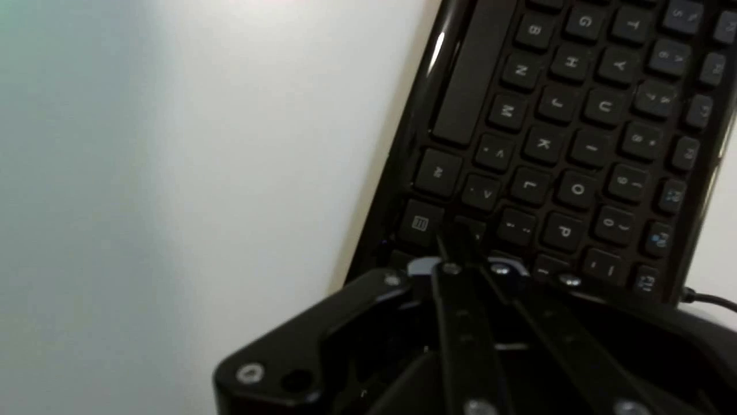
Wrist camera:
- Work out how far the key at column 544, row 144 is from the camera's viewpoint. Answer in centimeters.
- 18.2 cm
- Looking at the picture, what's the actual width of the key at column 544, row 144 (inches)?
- 0.6 in
